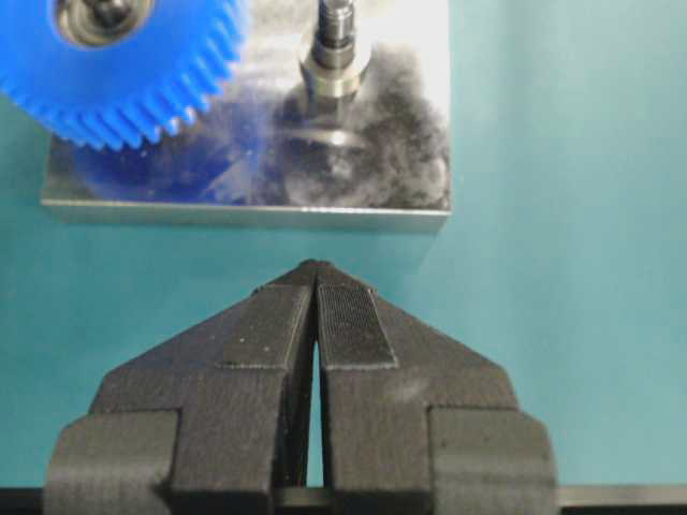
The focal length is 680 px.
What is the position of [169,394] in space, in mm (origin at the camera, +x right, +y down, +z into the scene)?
(-20, 18, 85)

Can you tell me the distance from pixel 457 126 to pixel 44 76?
0.522ft

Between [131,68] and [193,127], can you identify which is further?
[193,127]

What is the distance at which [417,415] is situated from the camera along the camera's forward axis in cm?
8.1

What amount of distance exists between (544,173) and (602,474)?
118mm

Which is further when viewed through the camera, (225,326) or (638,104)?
(638,104)

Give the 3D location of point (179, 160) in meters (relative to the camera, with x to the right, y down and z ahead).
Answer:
(-0.056, -0.034, 0.251)

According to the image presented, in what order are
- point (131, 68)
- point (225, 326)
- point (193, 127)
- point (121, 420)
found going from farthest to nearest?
1. point (193, 127)
2. point (131, 68)
3. point (225, 326)
4. point (121, 420)

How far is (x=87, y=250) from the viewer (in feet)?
0.87

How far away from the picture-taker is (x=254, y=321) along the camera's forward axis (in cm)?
11.1

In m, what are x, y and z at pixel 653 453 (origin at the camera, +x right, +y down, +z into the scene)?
(0.119, 0.074, 0.251)

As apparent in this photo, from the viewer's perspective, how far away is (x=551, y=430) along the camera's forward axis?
25.3cm

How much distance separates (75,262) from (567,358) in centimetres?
19.3

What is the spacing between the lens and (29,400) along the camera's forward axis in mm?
251

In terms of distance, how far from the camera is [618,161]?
0.28 m

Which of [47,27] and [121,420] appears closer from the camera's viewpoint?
[121,420]

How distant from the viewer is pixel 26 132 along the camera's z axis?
0.28m

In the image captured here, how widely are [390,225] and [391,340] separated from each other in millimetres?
164

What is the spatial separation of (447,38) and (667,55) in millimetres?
104

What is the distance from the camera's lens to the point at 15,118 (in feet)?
0.92

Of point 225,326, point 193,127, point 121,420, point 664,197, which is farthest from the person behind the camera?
point 664,197

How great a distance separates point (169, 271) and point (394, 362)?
188 mm

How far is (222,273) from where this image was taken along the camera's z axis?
26.5 cm
